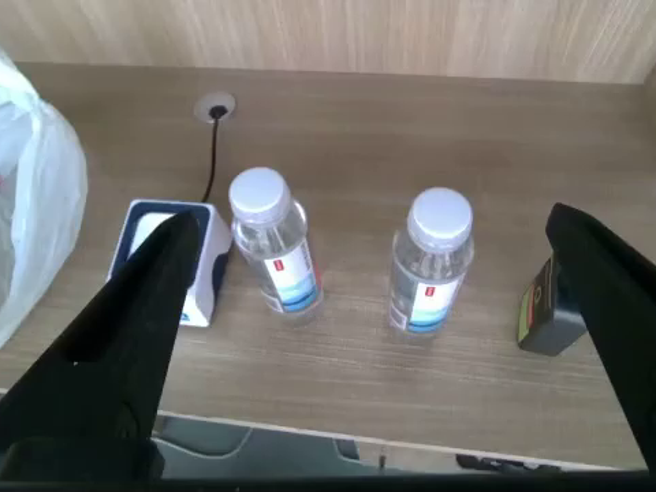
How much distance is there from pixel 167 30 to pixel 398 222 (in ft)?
1.364

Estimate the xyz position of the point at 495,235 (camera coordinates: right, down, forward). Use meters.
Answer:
(0.189, -0.011, 0.503)

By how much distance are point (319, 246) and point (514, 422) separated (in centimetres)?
26.4

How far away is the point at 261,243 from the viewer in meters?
0.309

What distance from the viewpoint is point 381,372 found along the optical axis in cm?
43.8

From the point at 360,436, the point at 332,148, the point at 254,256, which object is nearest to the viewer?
the point at 254,256

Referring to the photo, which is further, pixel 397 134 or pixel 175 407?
pixel 397 134

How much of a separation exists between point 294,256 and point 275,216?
4.4 cm

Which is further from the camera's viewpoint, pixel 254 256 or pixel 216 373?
pixel 216 373

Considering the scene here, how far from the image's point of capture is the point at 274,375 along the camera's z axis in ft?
1.448

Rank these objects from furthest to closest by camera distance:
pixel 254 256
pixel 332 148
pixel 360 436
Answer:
pixel 332 148 → pixel 360 436 → pixel 254 256

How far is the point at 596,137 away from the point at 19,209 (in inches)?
26.31

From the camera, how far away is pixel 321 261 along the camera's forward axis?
1.638 feet

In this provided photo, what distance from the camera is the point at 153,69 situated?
679mm

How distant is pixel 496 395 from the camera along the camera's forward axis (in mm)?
420

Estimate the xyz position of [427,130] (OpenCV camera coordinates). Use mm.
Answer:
(131, -153, 590)

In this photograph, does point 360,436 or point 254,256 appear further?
point 360,436

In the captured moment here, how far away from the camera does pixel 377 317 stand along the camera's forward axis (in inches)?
18.30

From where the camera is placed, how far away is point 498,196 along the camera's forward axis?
53.1 centimetres

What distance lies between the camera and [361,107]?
618 millimetres

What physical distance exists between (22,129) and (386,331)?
511 mm

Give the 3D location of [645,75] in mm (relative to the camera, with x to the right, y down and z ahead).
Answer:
(418, -224, 576)

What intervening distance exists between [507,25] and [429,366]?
422 millimetres
